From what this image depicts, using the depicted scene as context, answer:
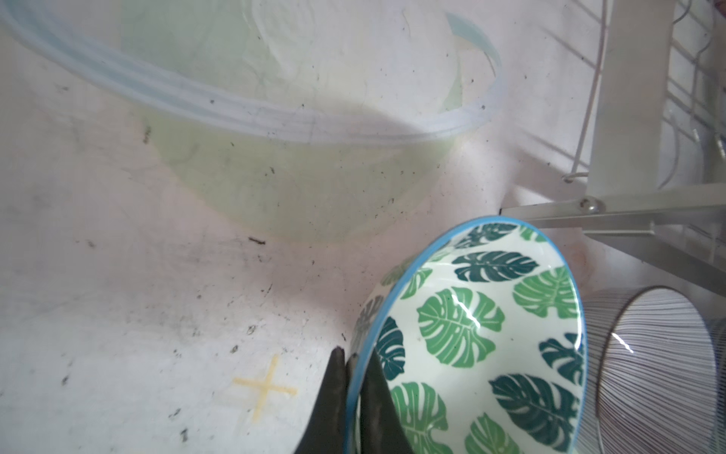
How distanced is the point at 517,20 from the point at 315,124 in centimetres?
18.5

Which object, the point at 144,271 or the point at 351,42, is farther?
the point at 351,42

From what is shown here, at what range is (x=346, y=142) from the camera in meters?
0.154

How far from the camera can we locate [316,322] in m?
0.143

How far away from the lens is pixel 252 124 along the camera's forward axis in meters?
0.138

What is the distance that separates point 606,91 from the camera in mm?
155

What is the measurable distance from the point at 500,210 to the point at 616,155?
0.065m

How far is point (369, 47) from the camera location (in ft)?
0.527

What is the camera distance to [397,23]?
0.549 ft

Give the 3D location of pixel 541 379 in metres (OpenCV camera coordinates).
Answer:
(0.091, 0.073, 0.123)

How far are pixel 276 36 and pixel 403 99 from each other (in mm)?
82

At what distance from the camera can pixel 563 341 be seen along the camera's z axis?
4.67 inches

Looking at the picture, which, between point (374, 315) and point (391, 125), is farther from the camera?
point (391, 125)

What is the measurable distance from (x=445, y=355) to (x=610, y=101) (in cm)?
17.1

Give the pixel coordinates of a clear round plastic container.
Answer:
[275,122]

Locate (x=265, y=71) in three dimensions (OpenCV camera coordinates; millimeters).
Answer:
(-49, -76, 141)

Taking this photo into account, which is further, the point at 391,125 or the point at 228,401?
the point at 391,125

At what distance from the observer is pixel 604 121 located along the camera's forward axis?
15.1 cm
